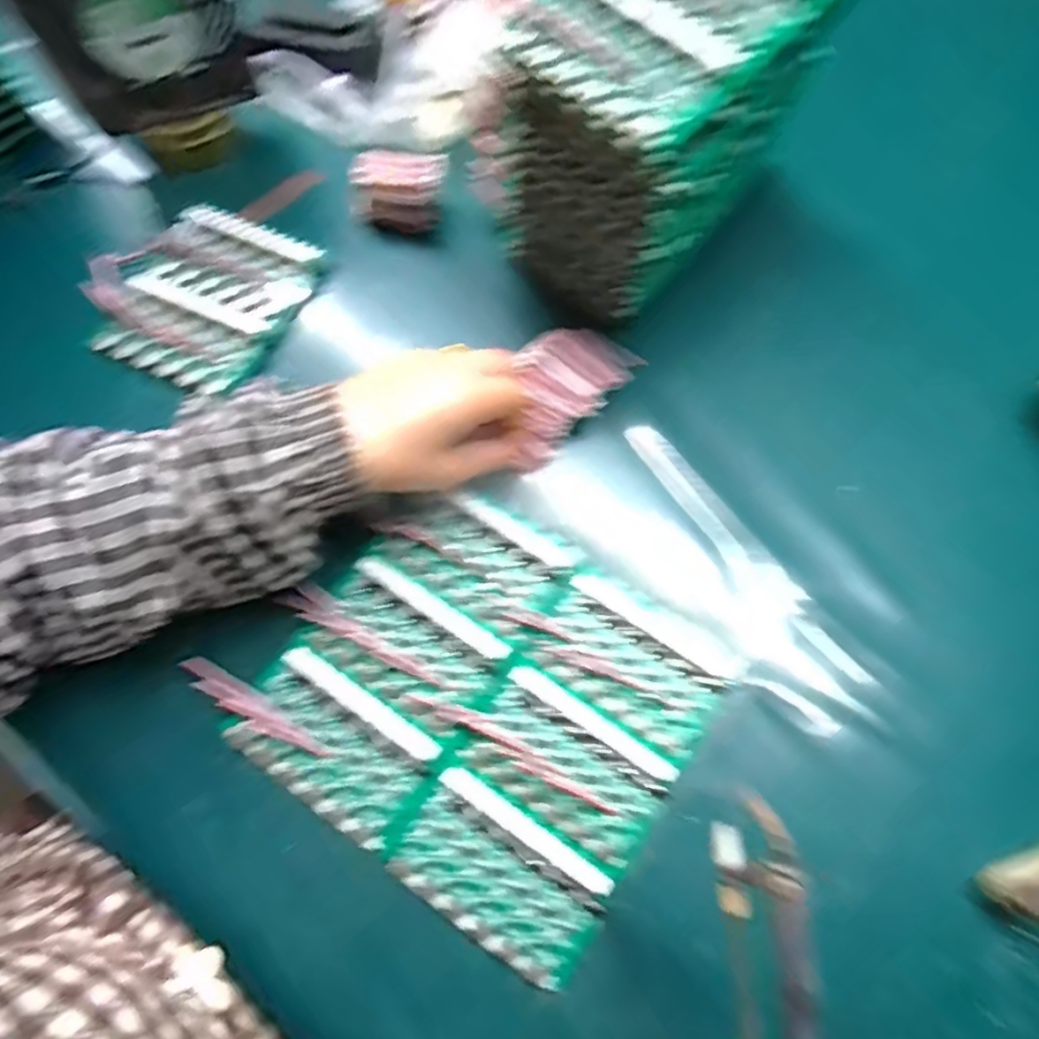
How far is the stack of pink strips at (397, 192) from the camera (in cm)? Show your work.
Endpoints: (348, 177), (445, 177)
Physical size ≈ 6.7 cm
Size in pixels = 445 − 348 = 97 px
Focal length ≈ 670 px
Distance from the camera = focal length × physical size ÷ size in pixels = 670 × 6.7 ÷ 97 = 46.3 cm
